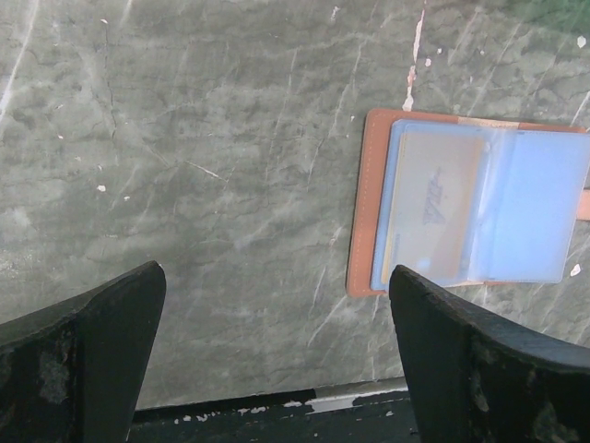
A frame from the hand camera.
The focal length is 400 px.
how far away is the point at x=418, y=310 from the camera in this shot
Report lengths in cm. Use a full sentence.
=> From the lens, the point at x=418, y=310 is about 11.7 cm away.
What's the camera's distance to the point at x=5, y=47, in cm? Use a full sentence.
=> From the viewpoint of this photo, the point at x=5, y=47 is 15.0 cm away.
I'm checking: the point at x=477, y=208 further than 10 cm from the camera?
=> Yes.
